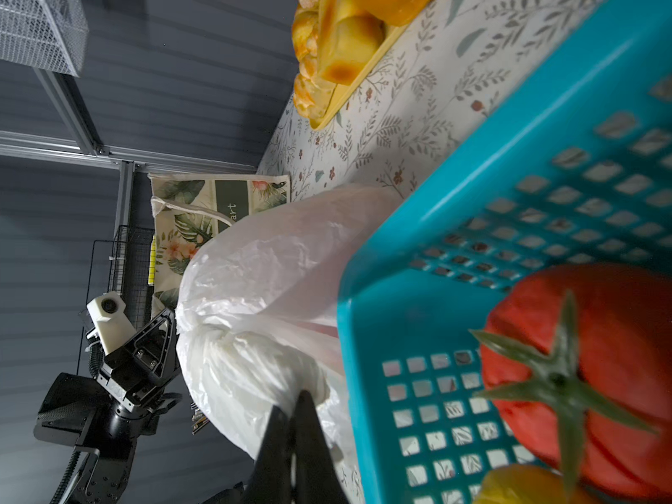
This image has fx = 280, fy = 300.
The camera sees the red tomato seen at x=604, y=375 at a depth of 0.100 meters.
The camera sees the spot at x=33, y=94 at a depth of 0.510 meters.
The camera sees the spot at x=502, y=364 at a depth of 0.126 meters.
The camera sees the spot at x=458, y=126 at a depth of 0.227 meters.
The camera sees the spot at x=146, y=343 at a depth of 0.323 meters.
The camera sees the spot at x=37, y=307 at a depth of 0.590 meters.
